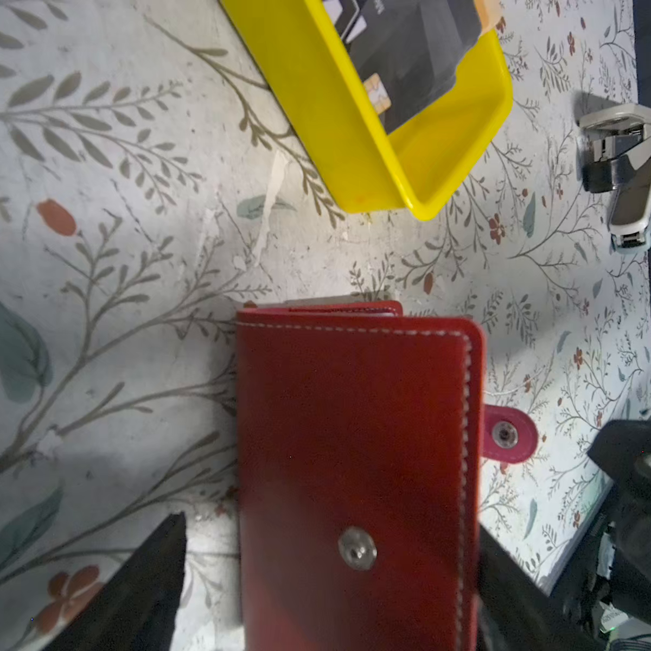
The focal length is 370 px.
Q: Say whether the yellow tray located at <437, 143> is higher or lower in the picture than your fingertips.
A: higher
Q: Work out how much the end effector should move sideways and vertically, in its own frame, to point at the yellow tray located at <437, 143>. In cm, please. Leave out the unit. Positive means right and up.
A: (5.2, 8.3)
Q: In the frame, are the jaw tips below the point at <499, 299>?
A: yes
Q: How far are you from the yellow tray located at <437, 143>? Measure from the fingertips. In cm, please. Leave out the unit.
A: 14.7
